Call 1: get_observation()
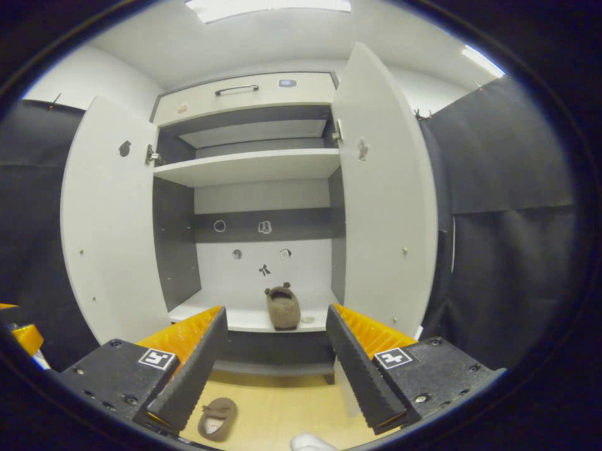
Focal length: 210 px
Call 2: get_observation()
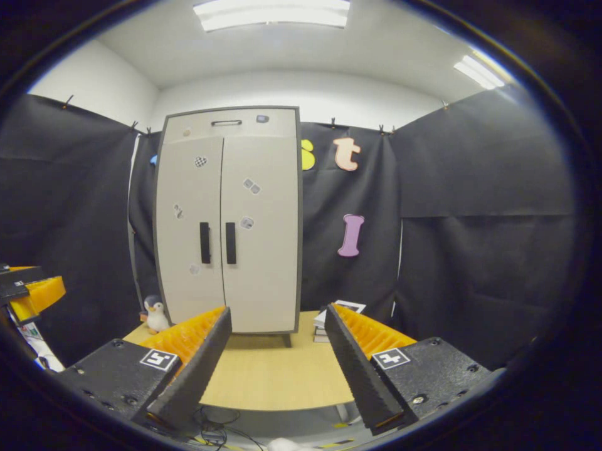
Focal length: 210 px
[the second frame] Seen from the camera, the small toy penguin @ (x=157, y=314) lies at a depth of 0.586 m.
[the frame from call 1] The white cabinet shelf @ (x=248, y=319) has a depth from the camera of 0.450 m.
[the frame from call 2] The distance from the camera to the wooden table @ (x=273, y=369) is 0.527 m.
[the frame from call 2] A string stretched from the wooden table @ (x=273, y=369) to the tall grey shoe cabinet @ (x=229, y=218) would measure 0.621 m.
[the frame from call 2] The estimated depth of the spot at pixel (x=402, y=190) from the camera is 1.216 m.
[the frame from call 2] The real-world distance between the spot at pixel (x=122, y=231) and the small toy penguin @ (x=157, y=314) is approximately 0.754 m.
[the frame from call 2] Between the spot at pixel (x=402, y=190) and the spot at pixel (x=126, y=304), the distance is 2.080 m.
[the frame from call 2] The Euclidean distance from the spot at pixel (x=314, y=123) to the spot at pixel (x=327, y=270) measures 1.161 m.
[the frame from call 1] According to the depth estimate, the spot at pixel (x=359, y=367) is 0.072 m from the camera.
